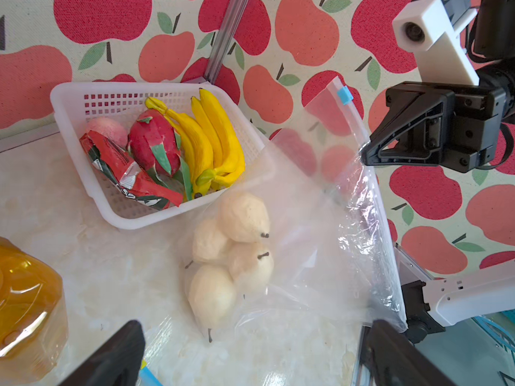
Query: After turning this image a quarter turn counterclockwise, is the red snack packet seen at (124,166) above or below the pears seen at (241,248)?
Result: below
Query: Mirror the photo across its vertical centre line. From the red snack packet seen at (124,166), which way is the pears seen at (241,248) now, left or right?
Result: left
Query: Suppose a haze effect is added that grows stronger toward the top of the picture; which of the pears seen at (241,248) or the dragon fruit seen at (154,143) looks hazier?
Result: the dragon fruit
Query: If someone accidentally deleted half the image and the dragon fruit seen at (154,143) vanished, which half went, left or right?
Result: left
